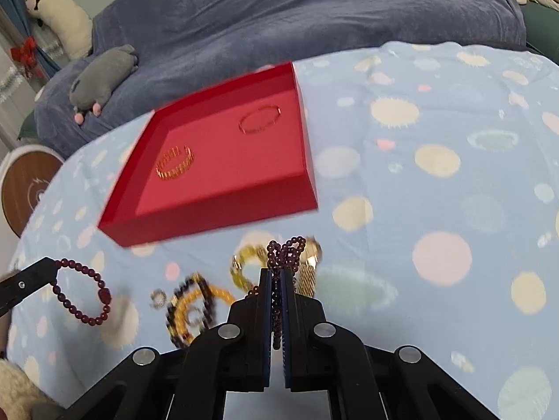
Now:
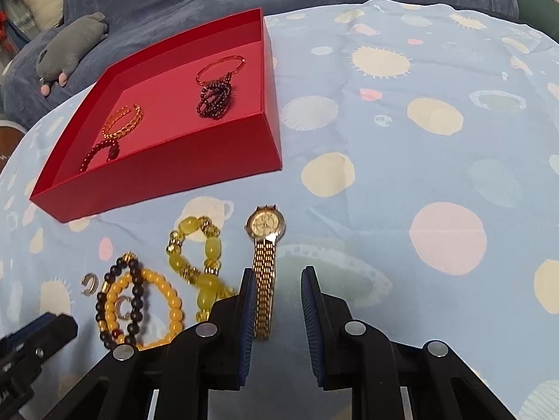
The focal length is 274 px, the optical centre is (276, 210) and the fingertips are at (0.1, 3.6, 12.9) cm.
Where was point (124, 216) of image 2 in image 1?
[187, 244]
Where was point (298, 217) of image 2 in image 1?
[331, 246]
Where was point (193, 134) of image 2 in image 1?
[249, 185]
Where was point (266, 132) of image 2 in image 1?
[307, 183]
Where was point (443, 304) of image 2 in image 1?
[435, 307]
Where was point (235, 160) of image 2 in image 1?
[281, 203]
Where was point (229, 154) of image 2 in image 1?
[278, 199]
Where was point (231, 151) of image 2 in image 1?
[280, 197]
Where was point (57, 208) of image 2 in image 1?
[121, 236]
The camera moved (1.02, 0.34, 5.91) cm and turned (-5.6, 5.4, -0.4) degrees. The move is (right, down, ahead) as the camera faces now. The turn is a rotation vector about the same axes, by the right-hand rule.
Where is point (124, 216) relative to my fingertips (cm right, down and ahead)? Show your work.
In image 1: (187, 244)
Lens distortion: too large to triangulate
Depth ≈ 20.1 cm
Right of the camera ≈ -12.5 cm
Down from the camera ≈ 0.5 cm
From the fingertips = (right, down, depth) − fingertips = (-12.5, 0.5, 20.1) − (0.1, 3.6, 12.9) = (-12.6, -3.1, 7.2) cm
Between the fingers? no
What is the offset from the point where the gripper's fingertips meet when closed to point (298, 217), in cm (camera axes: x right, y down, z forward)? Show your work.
In image 1: (331, 246)
Lens distortion: small
Without the rotation = (331, 246) rotated by (5.6, -5.4, 0.4) degrees = (304, 219)
Parallax in x = 304 − 298 = 6 px, too small to triangulate
Depth ≈ 16.2 cm
Right of the camera = (x − centre x) × depth / focal length = (298 − 276) × 16.2 / 274 = 1.3 cm
Down from the camera = (y − centre y) × depth / focal length = (217 − 210) × 16.2 / 274 = 0.4 cm
From the fingertips = (right, down, depth) − fingertips = (1.3, 0.4, 16.2) − (0.1, 3.6, 12.9) = (1.2, -3.2, 3.3) cm
Between the fingers? no
